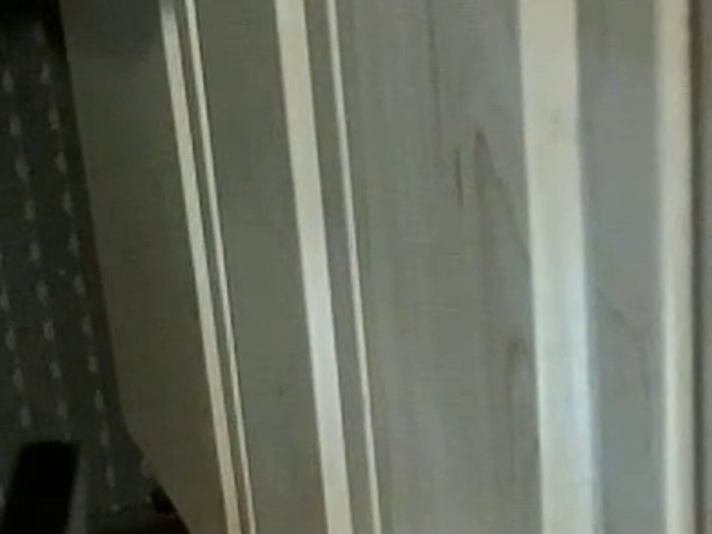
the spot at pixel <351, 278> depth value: 34.3 centimetres
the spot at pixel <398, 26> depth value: 28.6 centimetres
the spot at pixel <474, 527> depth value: 29.7 centimetres
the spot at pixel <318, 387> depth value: 38.6 centimetres
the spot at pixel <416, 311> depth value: 30.6 centimetres
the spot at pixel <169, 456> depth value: 65.2 centimetres
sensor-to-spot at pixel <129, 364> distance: 70.6 centimetres
